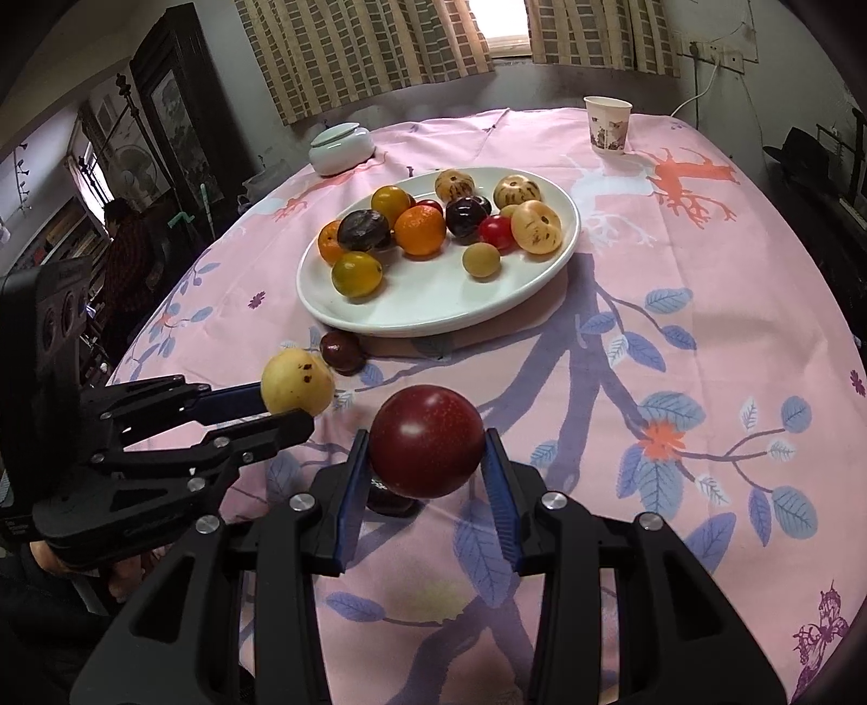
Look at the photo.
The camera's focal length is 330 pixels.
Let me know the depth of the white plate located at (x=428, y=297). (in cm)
That's 25 centimetres.

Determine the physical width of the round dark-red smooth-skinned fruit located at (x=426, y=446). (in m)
It's about 0.04 metres across.

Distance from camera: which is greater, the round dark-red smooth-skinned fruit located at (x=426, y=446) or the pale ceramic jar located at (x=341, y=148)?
It would be the pale ceramic jar.

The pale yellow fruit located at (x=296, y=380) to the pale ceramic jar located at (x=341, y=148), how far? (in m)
Just about 0.58 metres.

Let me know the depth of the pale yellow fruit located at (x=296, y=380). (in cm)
15 centimetres from the camera.

